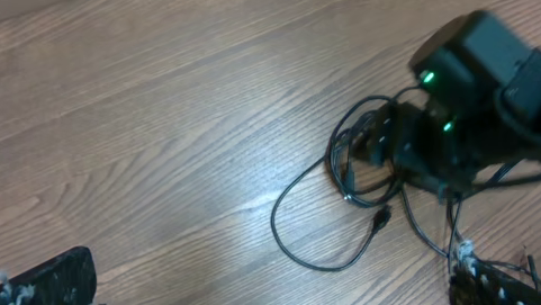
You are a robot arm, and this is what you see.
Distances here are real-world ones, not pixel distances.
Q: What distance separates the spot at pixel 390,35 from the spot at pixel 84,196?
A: 49.7 centimeters
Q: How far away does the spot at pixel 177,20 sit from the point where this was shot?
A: 53.6 centimeters
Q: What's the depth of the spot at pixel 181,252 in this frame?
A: 46.9 centimeters
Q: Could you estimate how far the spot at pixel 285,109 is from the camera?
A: 52.1 centimeters
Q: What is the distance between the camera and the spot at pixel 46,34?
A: 51.5 centimeters
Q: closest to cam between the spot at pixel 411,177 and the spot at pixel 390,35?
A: The spot at pixel 411,177
